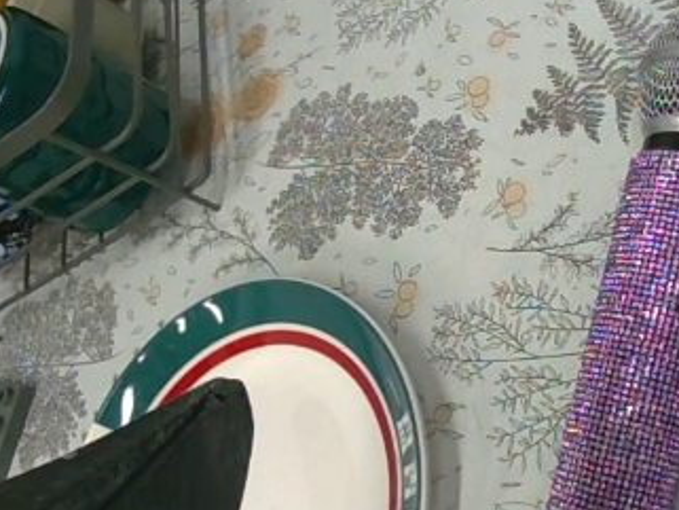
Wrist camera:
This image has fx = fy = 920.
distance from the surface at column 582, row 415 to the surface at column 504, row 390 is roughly 66 millimetres
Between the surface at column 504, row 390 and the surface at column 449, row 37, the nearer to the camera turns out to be the surface at column 504, row 390.
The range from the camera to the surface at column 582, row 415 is 276 millimetres.
